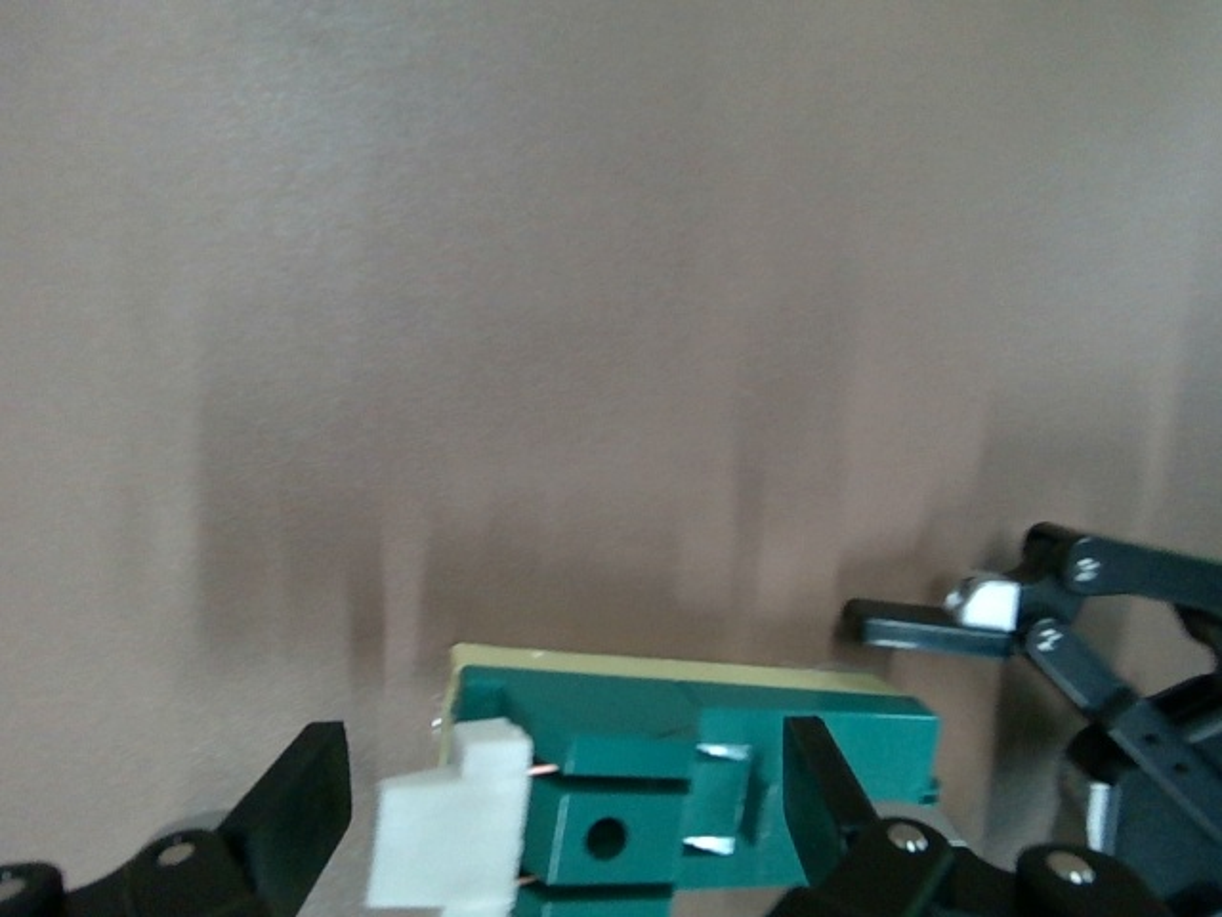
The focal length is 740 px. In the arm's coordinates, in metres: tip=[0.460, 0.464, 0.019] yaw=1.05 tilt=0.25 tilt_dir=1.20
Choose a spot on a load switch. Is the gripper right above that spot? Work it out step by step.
Load switch: at (688, 736)
Going straight down, the gripper lands at: (566, 730)
Offset right in the picture ≈ 0.021 m
Offset up in the picture ≈ 0.006 m
Picture right, in the arm's axes = (cos(yaw), sin(yaw)) = (cos(1.05), sin(1.05)) = (0.498, 0.867)
Picture up, in the arm's axes = (-sin(yaw), cos(yaw)) = (-0.867, 0.498)
Move = offset right × picture right + offset up × picture up = 0.021 × (0.498, 0.867) + 0.006 × (-0.867, 0.498) = (0.005, 0.021) m
Goal = tip + move = (0.460, 0.464) + (0.005, 0.021) = (0.465, 0.485) m
Distance to move = √(0.005² + 0.021²) = 0.022 m
Lined up (within 0.02 m)? 0.022 ≥ 0.02, so no
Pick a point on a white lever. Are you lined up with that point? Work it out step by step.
White lever: at (449, 839)
Going straight down, the gripper lands at: (566, 730)
Offset right in the picture ≈ -0.027 m
Offset up in the picture ≈ -0.004 m
Picture right, in the arm's axes = (cos(yaw), sin(yaw)) = (cos(1.05), sin(1.05)) = (0.498, 0.867)
Picture up, in the arm's axes = (-sin(yaw), cos(yaw)) = (-0.867, 0.498)
Move = offset right × picture right + offset up × picture up = -0.027 × (0.498, 0.867) + (-0.004) × (-0.867, 0.498) = (-0.010, -0.025) m
Goal = tip + move = (0.460, 0.464) + (-0.010, -0.025) = (0.450, 0.439) m
Distance to move = √((-0.010)² + (-0.025)²) = 0.027 m
Lined up (within 0.02 m)? 0.027 ≥ 0.02, so no
